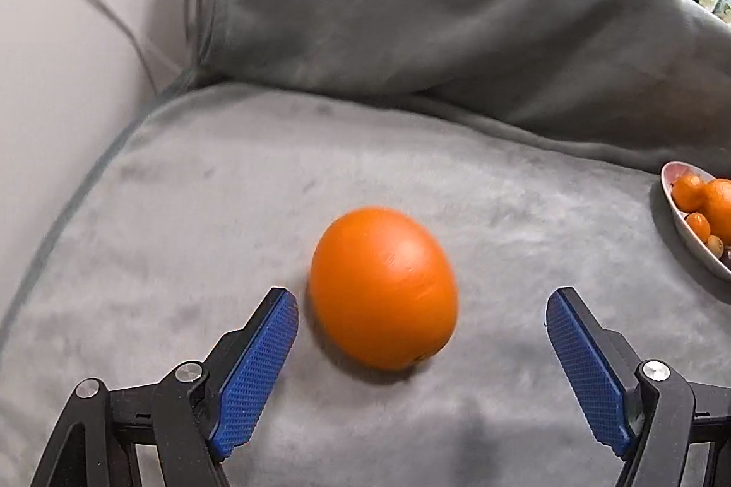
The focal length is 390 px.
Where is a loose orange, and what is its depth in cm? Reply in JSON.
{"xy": [384, 287], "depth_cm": 14.3}
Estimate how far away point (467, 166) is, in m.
0.30
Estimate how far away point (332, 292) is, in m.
0.14
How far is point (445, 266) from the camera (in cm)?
16.7
